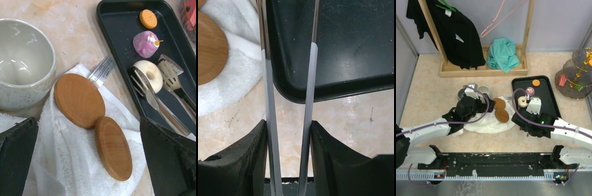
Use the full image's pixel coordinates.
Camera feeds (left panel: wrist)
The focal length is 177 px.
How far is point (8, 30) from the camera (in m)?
0.194
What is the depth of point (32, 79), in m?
0.256
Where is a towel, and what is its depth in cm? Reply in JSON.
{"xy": [64, 155], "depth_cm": 17.8}
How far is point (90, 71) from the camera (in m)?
0.312
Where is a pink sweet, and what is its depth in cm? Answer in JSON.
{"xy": [144, 44], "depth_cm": 35.9}
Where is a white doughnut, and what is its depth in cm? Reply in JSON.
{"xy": [157, 80], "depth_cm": 33.0}
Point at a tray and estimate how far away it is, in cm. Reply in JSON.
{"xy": [180, 45], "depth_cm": 44.5}
